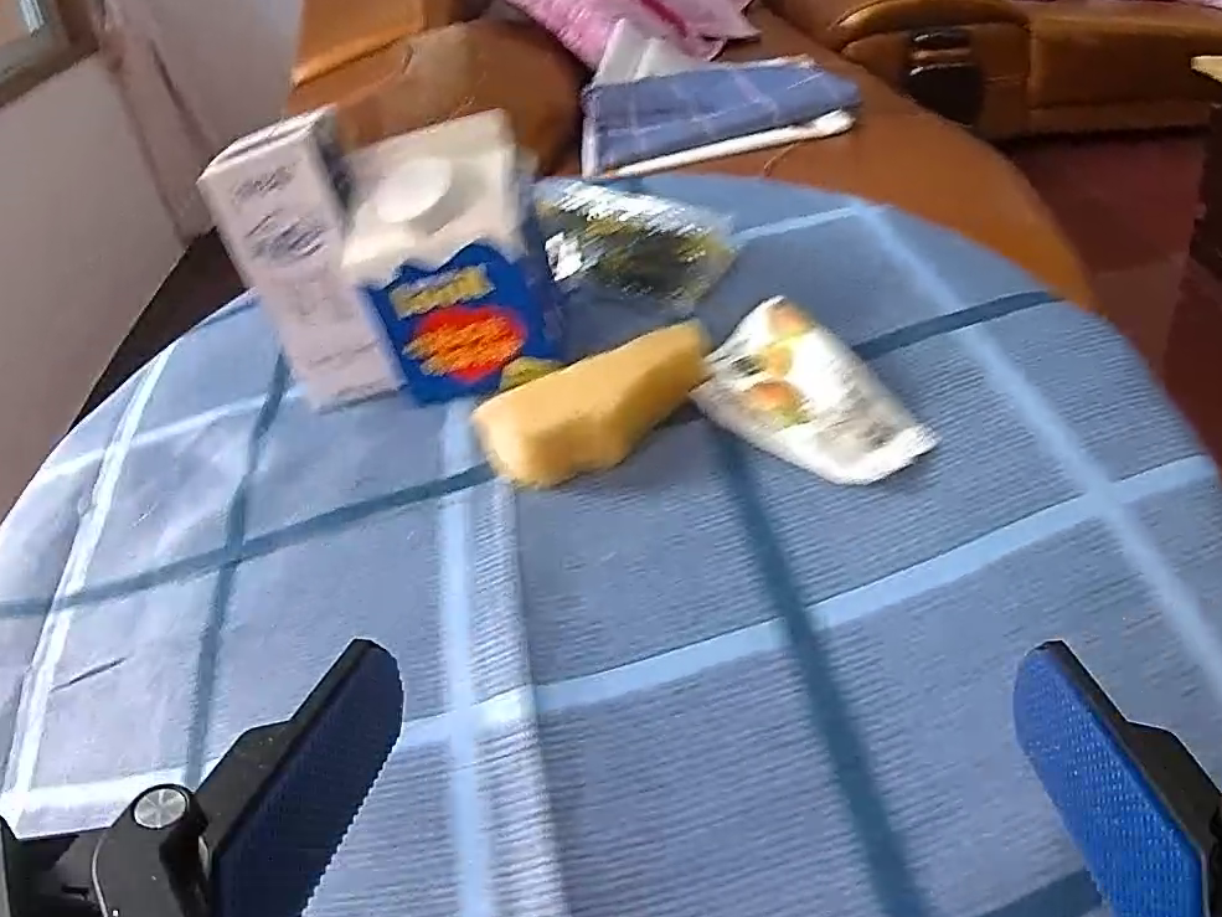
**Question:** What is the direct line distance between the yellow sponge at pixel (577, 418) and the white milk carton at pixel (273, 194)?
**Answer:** approximately 15.7 cm

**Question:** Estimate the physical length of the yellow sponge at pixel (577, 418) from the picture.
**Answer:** approximately 8.5 cm

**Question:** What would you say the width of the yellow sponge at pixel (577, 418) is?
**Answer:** approximately 3.8 cm

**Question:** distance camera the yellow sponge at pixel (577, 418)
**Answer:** approximately 25.7 cm

